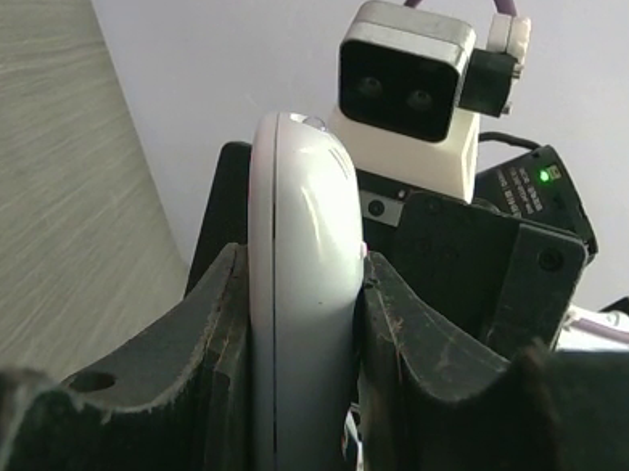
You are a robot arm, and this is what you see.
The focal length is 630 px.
**How far does the camera sit from the surface at (232, 430)? [centimeters] Roughly is fine.**
It's roughly 9 centimeters from the lens.

**Is the surface at (195, 415) or is the surface at (354, 277) the farther one from the camera?**
That's the surface at (354, 277).

**From the camera's point of view, is the surface at (557, 95) or the surface at (435, 192) farther away?**
It's the surface at (557, 95).

**When you look at this photo, can you tell me which of the two, the surface at (399, 336) or the surface at (528, 15), is positioned farther away from the camera that took it?**
the surface at (528, 15)

